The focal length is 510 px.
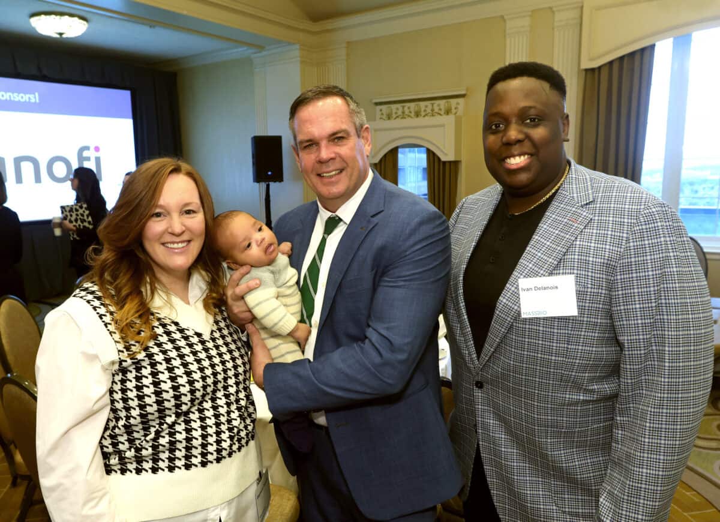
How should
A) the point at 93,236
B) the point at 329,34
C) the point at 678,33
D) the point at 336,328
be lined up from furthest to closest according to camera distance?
the point at 329,34 → the point at 93,236 → the point at 678,33 → the point at 336,328

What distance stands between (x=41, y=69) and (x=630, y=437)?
27.7ft

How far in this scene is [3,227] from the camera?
412 cm

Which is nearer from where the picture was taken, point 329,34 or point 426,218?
point 426,218

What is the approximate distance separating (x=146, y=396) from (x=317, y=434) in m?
0.51

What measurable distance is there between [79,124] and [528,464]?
818 cm

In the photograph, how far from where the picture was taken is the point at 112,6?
5312mm

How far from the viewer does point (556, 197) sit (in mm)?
1362

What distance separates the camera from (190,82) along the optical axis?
8.60 metres

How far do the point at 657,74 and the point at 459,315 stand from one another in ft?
16.6

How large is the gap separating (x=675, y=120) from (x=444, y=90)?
2480 mm

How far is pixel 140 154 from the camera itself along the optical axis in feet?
27.5

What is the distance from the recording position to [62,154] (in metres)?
7.37

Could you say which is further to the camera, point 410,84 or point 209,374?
point 410,84

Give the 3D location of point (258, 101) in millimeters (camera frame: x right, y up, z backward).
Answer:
(-1523, 2409, -7617)

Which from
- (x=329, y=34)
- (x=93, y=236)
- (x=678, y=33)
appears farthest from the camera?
(x=329, y=34)

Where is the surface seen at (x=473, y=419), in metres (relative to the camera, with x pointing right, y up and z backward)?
(0.33, -0.47, -1.49)

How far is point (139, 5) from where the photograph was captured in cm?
525

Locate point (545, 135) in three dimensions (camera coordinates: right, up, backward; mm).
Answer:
(488, 330, -1328)

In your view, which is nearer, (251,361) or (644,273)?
(644,273)

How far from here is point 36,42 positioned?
23.6ft

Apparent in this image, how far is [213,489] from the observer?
1285 millimetres

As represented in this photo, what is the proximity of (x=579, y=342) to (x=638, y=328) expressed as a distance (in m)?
0.14
